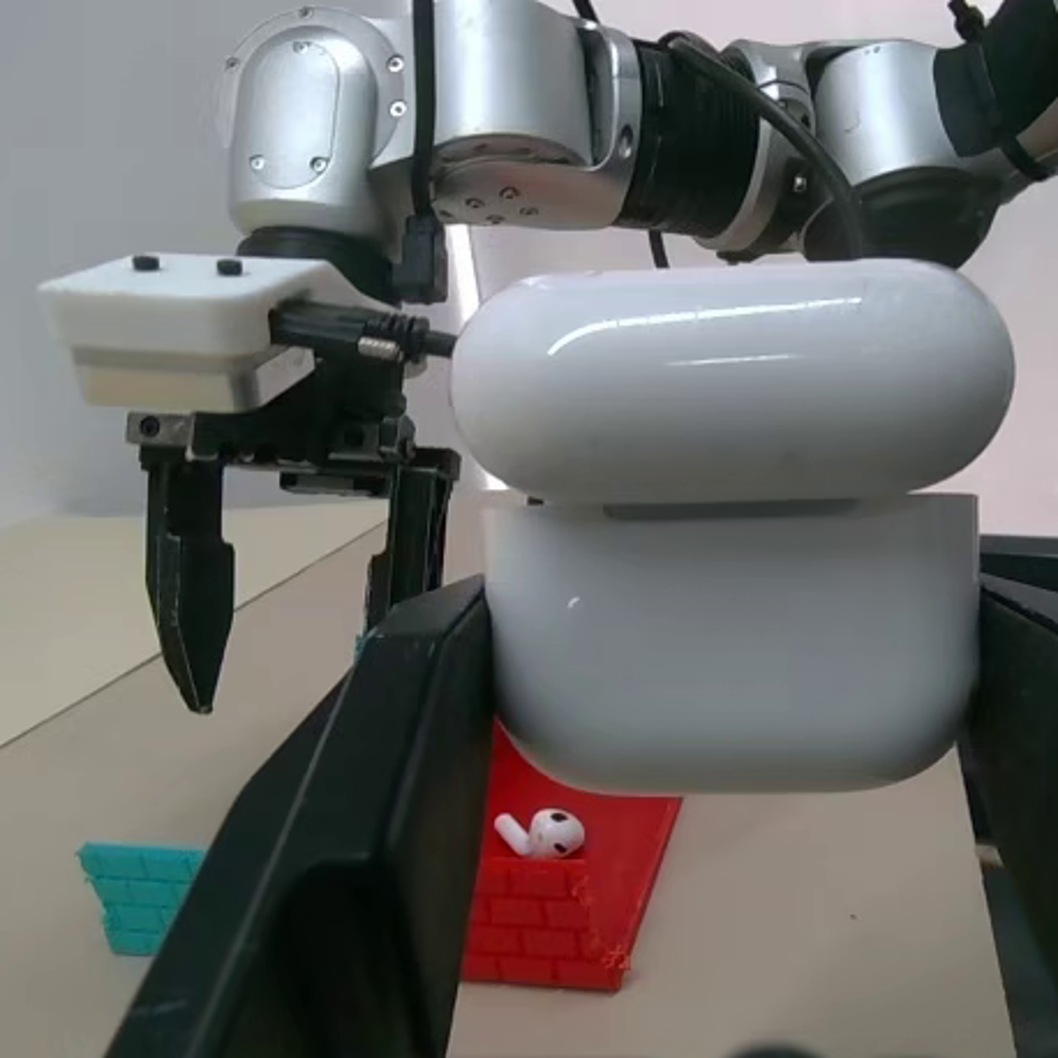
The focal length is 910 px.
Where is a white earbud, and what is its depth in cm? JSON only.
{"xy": [555, 837], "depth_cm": 25.1}
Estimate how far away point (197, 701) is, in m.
0.26
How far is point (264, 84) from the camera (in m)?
0.25
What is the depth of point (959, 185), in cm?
29.8
